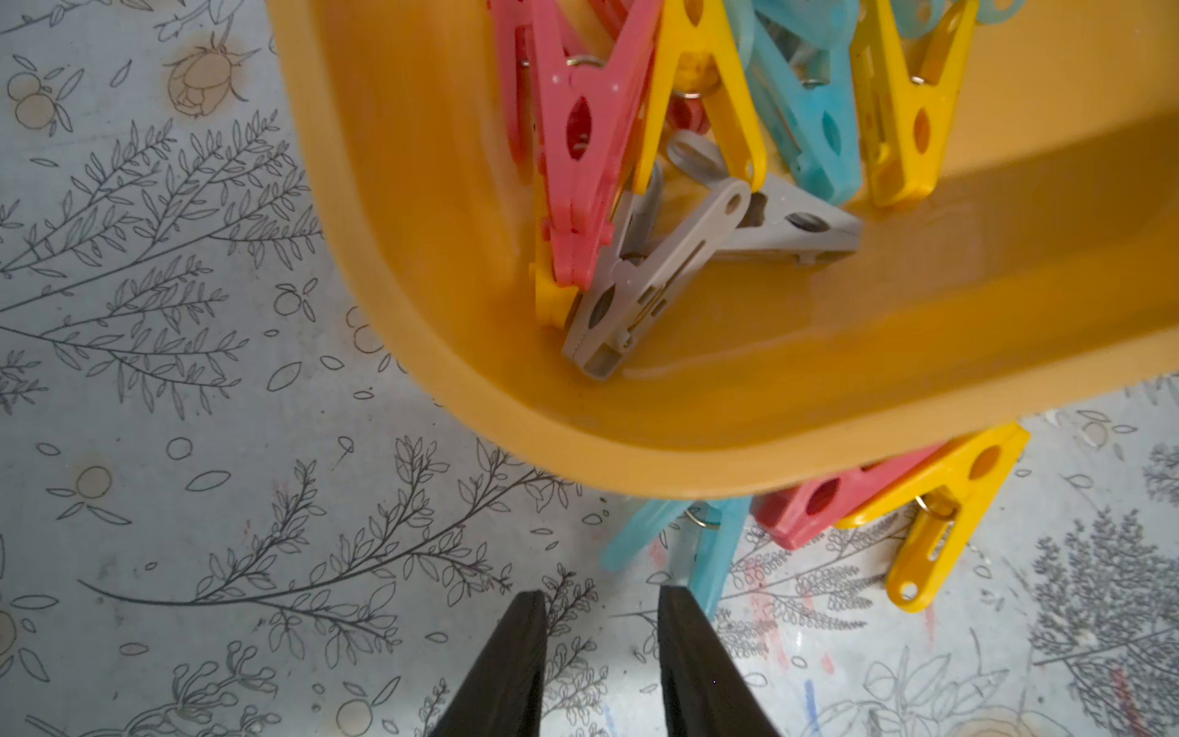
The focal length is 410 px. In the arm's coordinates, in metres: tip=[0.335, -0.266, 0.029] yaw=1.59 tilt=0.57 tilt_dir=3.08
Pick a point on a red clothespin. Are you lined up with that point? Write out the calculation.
Red clothespin: pixel (587, 96)
Where the gripper would land: (590, 577)
Offset right in the image ~ -0.002 m
Offset up in the image ~ 0.106 m
Image right, in the arm's axes = (cos(yaw), sin(yaw)) = (cos(1.59), sin(1.59)) = (-0.019, 1.000)
Image up, in the arm's axes = (-sin(yaw), cos(yaw)) = (-1.000, -0.019)
Move = offset right * image right + offset up * image up = -0.002 * (-0.019, 1.000) + 0.106 * (-1.000, -0.019) = (-0.106, -0.004) m
New position = tip + move = (0.335, -0.266) + (-0.106, -0.004) = (0.229, -0.270) m
Distance to move = sqrt((-0.106)**2 + (-0.004)**2) = 0.106 m
Lined up (within 0.02 m)? 0.106 >= 0.02, so no
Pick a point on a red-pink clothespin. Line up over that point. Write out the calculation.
Red-pink clothespin: pixel (796, 513)
Where the gripper would land: (590, 577)
Offset right in the image ~ 0.050 m
Offset up in the image ~ 0.017 m
Image right, in the arm's axes = (cos(yaw), sin(yaw)) = (cos(1.59), sin(1.59)) = (-0.019, 1.000)
Image up, in the arm's axes = (-sin(yaw), cos(yaw)) = (-1.000, -0.019)
Move = offset right * image right + offset up * image up = 0.050 * (-0.019, 1.000) + 0.017 * (-1.000, -0.019) = (-0.018, 0.050) m
New position = tip + move = (0.335, -0.266) + (-0.018, 0.050) = (0.317, -0.216) m
Distance to move = sqrt((-0.018)**2 + 0.050**2) = 0.053 m
Lined up before moving (within 0.02 m)? 0.053 >= 0.02, so no
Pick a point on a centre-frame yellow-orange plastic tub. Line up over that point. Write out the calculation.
Centre-frame yellow-orange plastic tub: pixel (780, 364)
Where the gripper would land: (590, 577)
Offset right in the image ~ 0.050 m
Offset up in the image ~ 0.052 m
Image right, in the arm's axes = (cos(yaw), sin(yaw)) = (cos(1.59), sin(1.59)) = (-0.019, 1.000)
Image up, in the arm's axes = (-sin(yaw), cos(yaw)) = (-1.000, -0.019)
Move = offset right * image right + offset up * image up = 0.050 * (-0.019, 1.000) + 0.052 * (-1.000, -0.019) = (-0.053, 0.049) m
New position = tip + move = (0.335, -0.266) + (-0.053, 0.049) = (0.282, -0.217) m
Distance to move = sqrt((-0.053)**2 + 0.049**2) = 0.072 m
Lined up before moving (within 0.02 m)? 0.072 >= 0.02, so no
